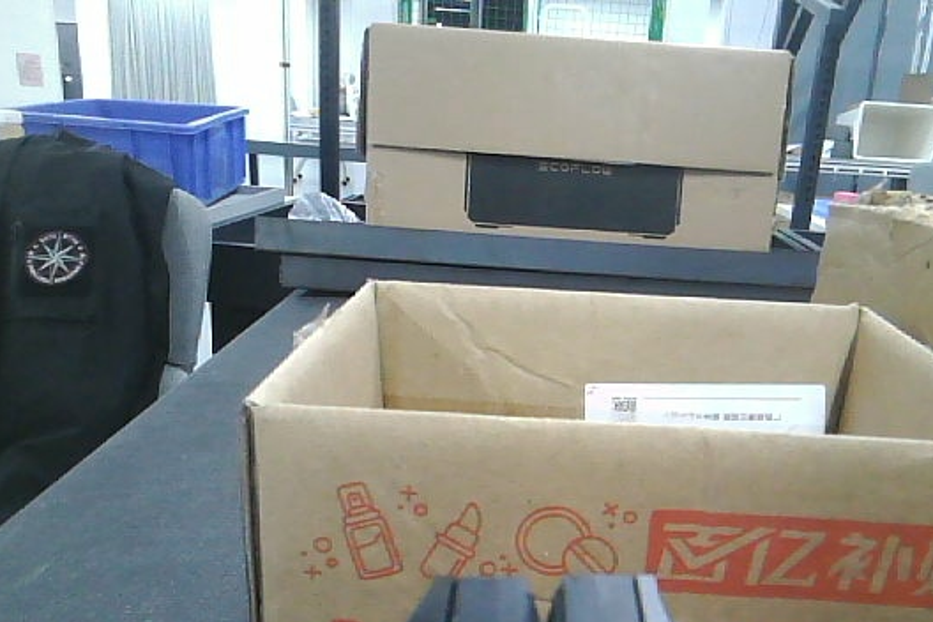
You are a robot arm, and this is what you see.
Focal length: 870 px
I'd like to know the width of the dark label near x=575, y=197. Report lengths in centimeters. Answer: 7.4
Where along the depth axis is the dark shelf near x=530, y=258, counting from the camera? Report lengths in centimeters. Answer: 95.5
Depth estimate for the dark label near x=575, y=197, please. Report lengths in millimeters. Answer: 982
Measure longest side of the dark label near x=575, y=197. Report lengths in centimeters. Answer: 24.5
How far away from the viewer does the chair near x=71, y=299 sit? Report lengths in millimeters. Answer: 1099
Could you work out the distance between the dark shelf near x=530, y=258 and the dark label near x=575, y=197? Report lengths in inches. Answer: 3.7
